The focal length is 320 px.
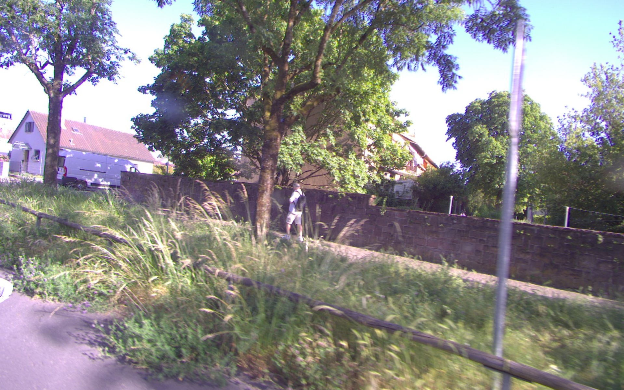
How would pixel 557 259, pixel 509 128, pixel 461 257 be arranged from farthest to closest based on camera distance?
pixel 461 257 > pixel 557 259 > pixel 509 128

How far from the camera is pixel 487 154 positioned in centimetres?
3801

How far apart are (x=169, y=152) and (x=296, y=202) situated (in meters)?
10.2

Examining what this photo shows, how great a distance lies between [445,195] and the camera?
17361 mm

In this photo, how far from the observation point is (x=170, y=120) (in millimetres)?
12343

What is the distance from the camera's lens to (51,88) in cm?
1028

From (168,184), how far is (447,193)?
13870 mm

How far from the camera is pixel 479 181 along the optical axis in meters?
46.8

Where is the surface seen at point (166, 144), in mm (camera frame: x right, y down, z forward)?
(-7575, -2914, 16494)

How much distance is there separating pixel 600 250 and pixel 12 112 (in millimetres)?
17341

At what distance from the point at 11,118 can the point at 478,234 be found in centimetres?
1517

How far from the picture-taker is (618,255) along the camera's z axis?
669 centimetres

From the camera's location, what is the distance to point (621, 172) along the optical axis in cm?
1563

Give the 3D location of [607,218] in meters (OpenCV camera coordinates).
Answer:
(14.93, 0.74, 16.29)

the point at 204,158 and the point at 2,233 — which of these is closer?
the point at 2,233

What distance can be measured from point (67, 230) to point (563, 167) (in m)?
22.2

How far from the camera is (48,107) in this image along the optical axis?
1052 centimetres

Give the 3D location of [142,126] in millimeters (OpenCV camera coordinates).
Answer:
(-6816, -2939, 12759)

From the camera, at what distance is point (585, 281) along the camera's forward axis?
6967mm

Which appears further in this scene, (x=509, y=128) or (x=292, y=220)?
(x=292, y=220)

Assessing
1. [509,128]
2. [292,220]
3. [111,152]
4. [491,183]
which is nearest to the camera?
[509,128]

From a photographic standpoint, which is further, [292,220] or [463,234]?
[292,220]

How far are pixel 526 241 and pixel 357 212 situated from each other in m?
4.33
